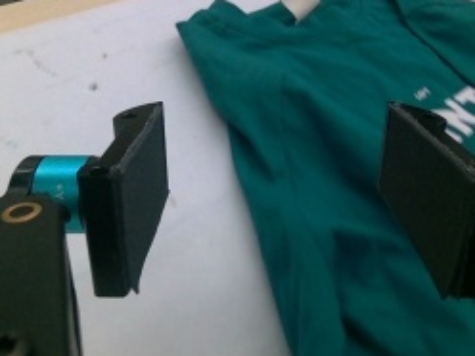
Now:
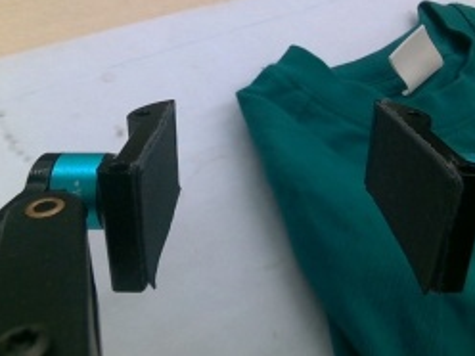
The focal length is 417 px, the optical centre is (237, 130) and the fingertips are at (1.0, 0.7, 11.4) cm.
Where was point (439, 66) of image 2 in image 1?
[318, 2]
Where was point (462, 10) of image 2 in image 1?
out of view
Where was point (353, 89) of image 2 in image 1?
[257, 18]
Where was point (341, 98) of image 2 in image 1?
[249, 25]
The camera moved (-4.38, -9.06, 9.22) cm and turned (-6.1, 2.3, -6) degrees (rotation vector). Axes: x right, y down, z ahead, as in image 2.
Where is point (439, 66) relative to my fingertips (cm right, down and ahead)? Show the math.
Match in image 1: (318, 2)
Lens distortion: small
Without the rotation = (318, 2) rotated by (6.1, -2.3, 6) degrees = (319, -38)
Parallax in x = 319 − 439 = -120 px
Pixels from centre = 319 − 237 = 82 px
Depth = (focal length × move right − pixels from centre × move ahead) ÷ parallax = (417 × (-4.38) − 82 × 9.22) ÷ (-120) = (-1826.46 − 756.04) ÷ (-120) = -2582.5 ÷ (-120) = 21.5 cm
Right of the camera = (x − centre x) × depth ÷ focal length = (439 − 237) × 21.5 ÷ 417 = 10.4 cm
Down from the camera = (y − centre y) × depth ÷ focal length = (66 − 130) × 21.5 ÷ 417 = -3.3 cm
From the fingertips = (right, down, depth) − fingertips = (10.4, -3.3, 21.5) − (1.0, 0.7, 11.4) = (9.4, -4.0, 10.1) cm
Between the fingers? no
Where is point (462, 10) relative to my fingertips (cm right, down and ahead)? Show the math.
Match in image 1: out of view, so can't triangulate
Estimated depth ≈ 25.3 cm
Right of the camera ≈ 13.8 cm
Down from the camera ≈ -7.3 cm
From the fingertips = (right, down, depth) − fingertips = (13.8, -7.3, 25.3) − (1.0, 0.7, 11.4) = (12.8, -8.0, 13.9) cm
Between the fingers? no
